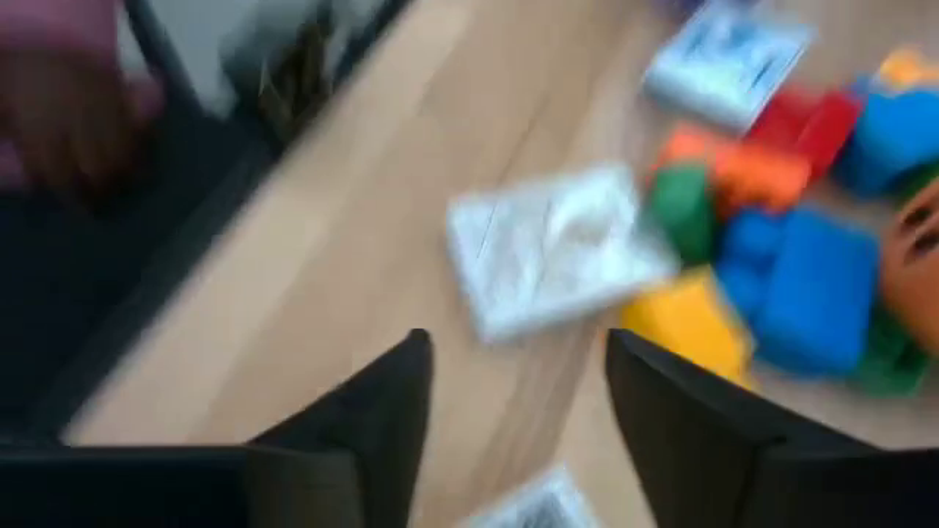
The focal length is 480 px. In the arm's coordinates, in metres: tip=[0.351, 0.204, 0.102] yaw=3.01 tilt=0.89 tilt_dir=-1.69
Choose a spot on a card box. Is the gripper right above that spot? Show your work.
Card box: pixel (565, 264)
Where the gripper would land: (499, 436)
Offset right in the picture: about 0.029 m
Offset up in the picture: about 0.067 m
Picture right, in the arm's axes = (cos(yaw), sin(yaw)) = (cos(3.01), sin(3.01)) = (-0.991, 0.131)
Picture up, in the arm's axes = (-sin(yaw), cos(yaw)) = (-0.131, -0.991)
Move = offset right * picture right + offset up * picture up = 0.029 * (-0.991, 0.131) + 0.067 * (-0.131, -0.991) = (-0.038, -0.063) m
New position = tip + move = (0.351, 0.204) + (-0.038, -0.063) = (0.313, 0.141) m
Length of the move = sqrt((-0.038)^2 + (-0.063)^2) = 0.074 m
Lined up (within 0.02 m)? 0.074 >= 0.02, so no
